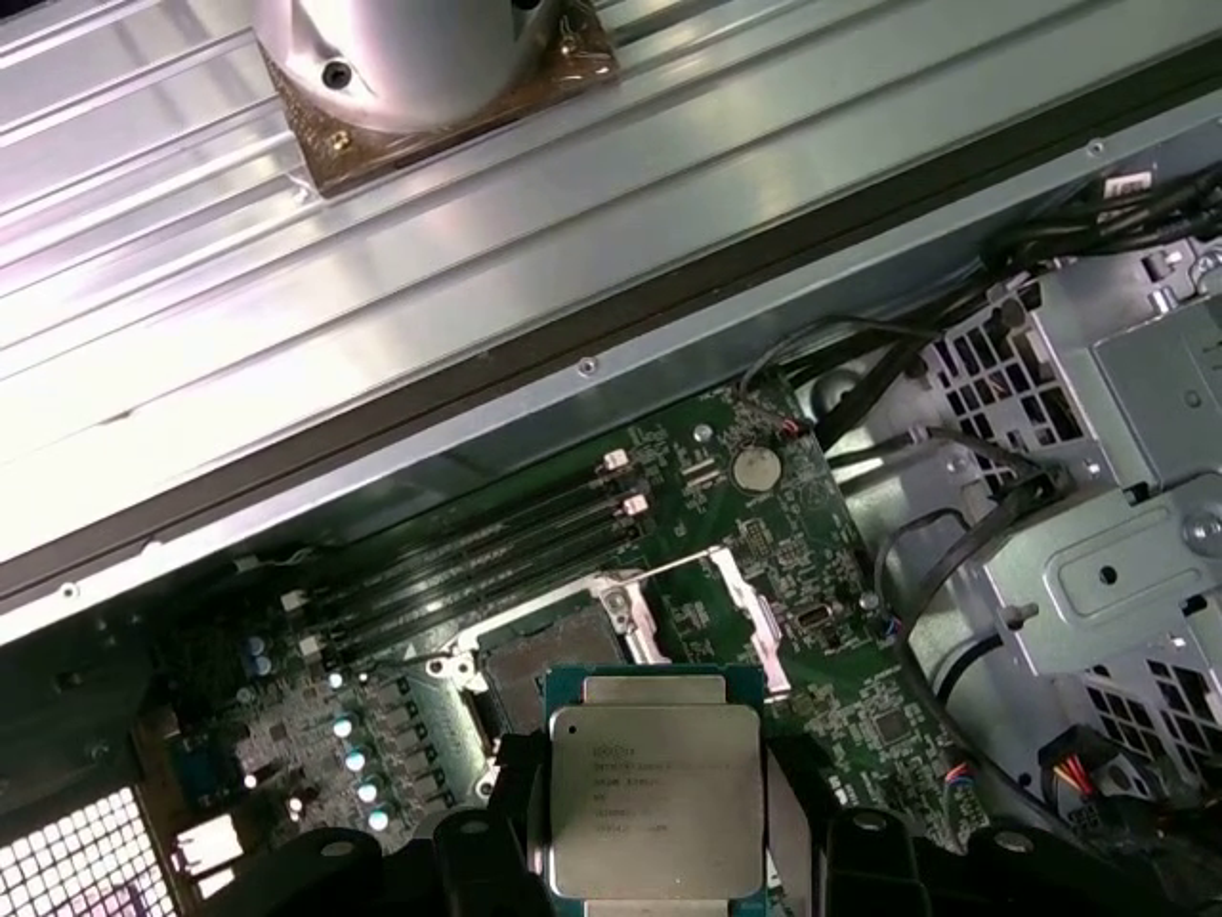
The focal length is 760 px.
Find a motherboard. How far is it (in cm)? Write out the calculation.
Location: (350, 682)
Edge pixels: (189, 618), (886, 615)
Size in the image = √((886 − 189)² + (618 − 615)²) = 697 px
Physical size ≈ 29.8 cm
Distance = focal length × physical size / size in the image = 760 × 29.8 / 697 = 32.5 cm
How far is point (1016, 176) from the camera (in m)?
0.186
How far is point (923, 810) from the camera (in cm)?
31.4
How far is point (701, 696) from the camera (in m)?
0.155
